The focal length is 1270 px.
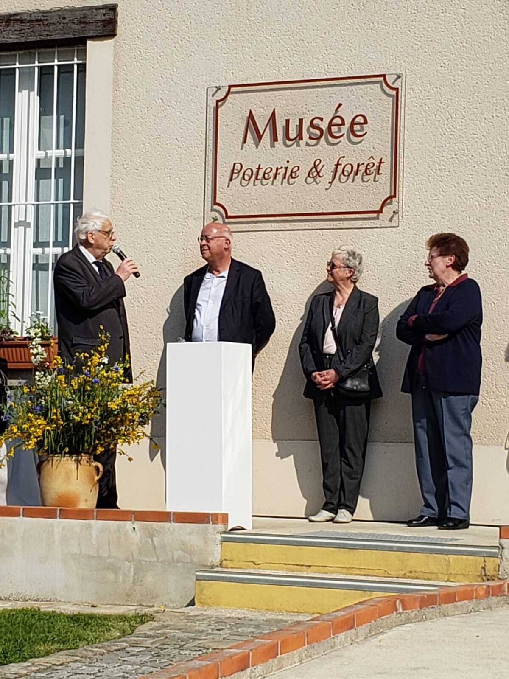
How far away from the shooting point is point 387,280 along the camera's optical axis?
8.32 meters

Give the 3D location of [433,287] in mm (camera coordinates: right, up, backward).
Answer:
(1110, 325, -7902)

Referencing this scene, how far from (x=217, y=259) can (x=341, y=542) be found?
2.31m

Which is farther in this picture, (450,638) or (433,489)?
(433,489)

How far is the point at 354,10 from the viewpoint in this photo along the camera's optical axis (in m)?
8.48

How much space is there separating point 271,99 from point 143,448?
2.53 meters

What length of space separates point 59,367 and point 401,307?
2249 mm

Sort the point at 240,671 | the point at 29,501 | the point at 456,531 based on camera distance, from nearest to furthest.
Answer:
the point at 240,671, the point at 456,531, the point at 29,501

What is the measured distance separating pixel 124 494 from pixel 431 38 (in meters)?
3.66

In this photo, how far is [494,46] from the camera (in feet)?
26.7

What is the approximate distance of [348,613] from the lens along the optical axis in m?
5.44

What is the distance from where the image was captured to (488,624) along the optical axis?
5703 millimetres

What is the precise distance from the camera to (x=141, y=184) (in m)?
8.94

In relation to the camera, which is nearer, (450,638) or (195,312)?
(450,638)

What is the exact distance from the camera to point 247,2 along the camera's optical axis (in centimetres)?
877

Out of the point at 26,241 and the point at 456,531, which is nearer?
the point at 456,531

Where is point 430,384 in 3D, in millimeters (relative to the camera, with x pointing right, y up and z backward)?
(1042, -265, -7523)

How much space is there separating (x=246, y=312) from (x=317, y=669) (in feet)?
12.2

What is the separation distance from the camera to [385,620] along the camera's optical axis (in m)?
5.58

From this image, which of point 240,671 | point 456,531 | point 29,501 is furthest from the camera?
point 29,501

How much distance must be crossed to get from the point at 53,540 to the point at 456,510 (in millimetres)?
2333

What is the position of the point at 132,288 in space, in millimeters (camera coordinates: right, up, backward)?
(-857, 355, -8914)

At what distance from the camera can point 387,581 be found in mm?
6500
